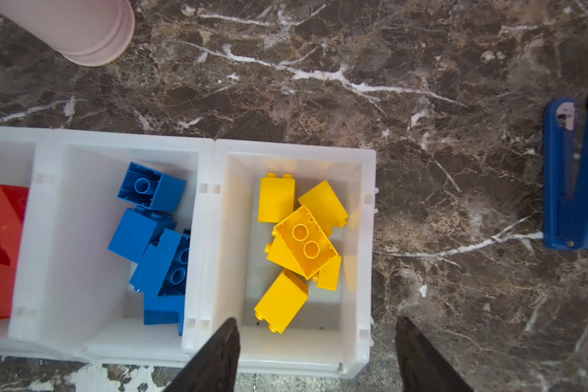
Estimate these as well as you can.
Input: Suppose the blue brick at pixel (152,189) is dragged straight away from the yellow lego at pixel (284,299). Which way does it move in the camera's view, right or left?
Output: left
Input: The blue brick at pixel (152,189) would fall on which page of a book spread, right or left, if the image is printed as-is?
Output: left
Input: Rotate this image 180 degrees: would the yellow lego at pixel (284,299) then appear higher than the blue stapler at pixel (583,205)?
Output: yes
